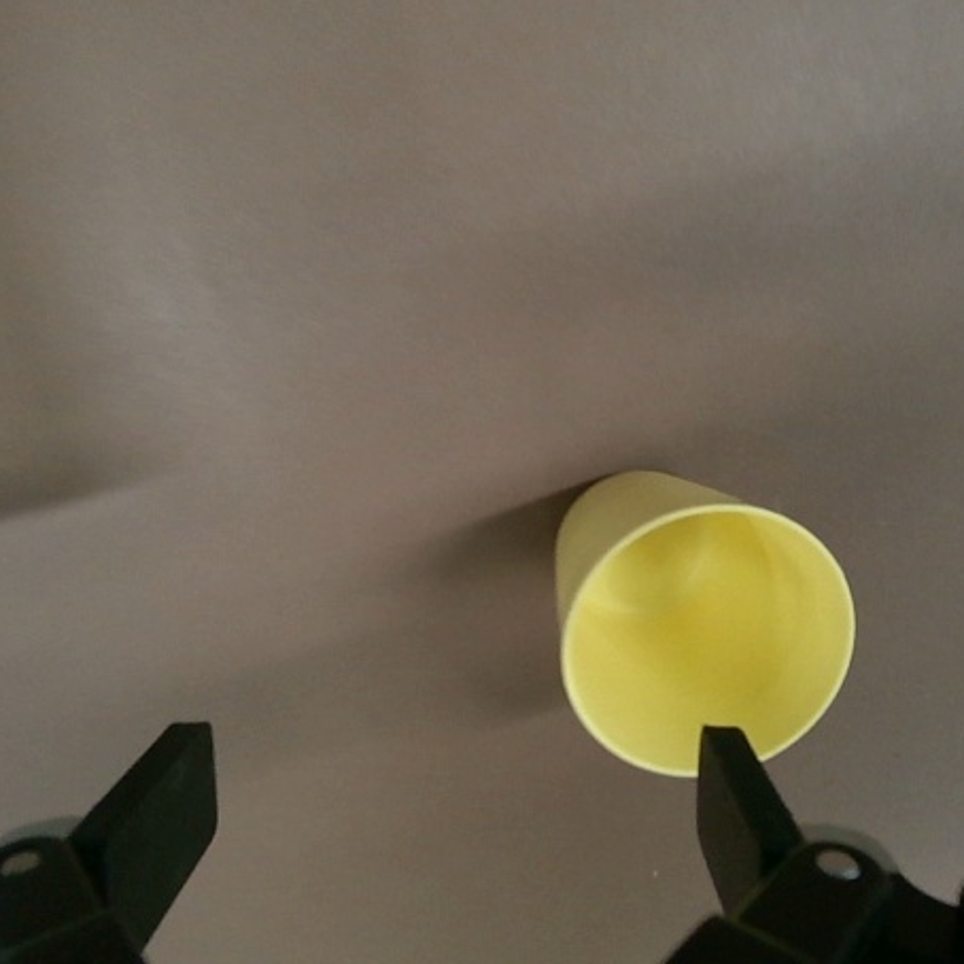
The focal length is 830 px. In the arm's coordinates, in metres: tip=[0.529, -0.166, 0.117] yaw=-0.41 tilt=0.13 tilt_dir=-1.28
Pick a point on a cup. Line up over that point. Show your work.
Cup: at (703, 621)
Where the gripper would land: (448, 578)
Gap right in the picture ≈ 0.083 m
Gap up in the picture ≈ -0.011 m
Picture right, in the arm's axes = (cos(yaw), sin(yaw)) = (cos(-0.41), sin(-0.41)) = (0.917, -0.399)
Picture up, in the arm's axes = (-sin(yaw), cos(yaw)) = (0.399, 0.917)
Move = gap right × picture right + gap up × picture up = 0.083 × (0.917, -0.399) + (-0.011) × (0.399, 0.917) = (0.072, -0.043) m
Goal = tip + move = (0.529, -0.166) + (0.072, -0.043) = (0.601, -0.209) m
Length of the move = √(0.072² + (-0.043)²) = 0.084 m
Lined up already (within 0.02 m)? 0.084 ≥ 0.02, so no
